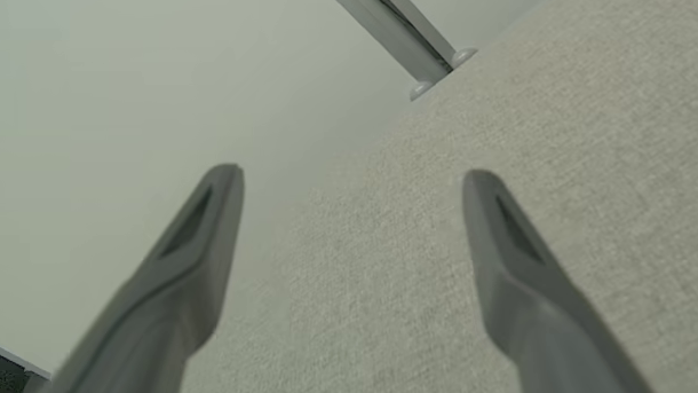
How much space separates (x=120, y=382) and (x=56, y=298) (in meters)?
1.081

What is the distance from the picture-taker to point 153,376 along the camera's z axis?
7.2cm

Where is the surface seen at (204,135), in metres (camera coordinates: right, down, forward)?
(-0.204, -0.087, 0.787)

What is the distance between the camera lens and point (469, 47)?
2.245 ft

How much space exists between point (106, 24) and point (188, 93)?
0.129m

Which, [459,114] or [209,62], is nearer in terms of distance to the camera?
[459,114]

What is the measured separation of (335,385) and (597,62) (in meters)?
0.206

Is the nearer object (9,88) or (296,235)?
(296,235)

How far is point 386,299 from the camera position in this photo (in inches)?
11.12

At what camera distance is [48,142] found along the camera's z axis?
0.803 meters

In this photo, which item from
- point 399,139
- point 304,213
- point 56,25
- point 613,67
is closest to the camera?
point 613,67

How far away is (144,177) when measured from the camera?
83.6cm

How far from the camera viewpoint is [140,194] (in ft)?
2.809

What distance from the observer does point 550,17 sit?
35.0 cm

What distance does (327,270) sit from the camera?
13.39 inches

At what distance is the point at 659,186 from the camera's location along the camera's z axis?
207 millimetres

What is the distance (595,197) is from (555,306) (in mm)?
168

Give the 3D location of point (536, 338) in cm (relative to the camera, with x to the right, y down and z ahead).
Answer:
(2.5, 1.9, 7.5)

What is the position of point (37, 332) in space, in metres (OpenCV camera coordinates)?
(-0.589, 0.256, 1.078)

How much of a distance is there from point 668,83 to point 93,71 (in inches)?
27.38

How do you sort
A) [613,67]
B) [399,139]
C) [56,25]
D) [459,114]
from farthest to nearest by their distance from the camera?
[56,25]
[399,139]
[459,114]
[613,67]

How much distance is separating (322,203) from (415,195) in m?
0.116
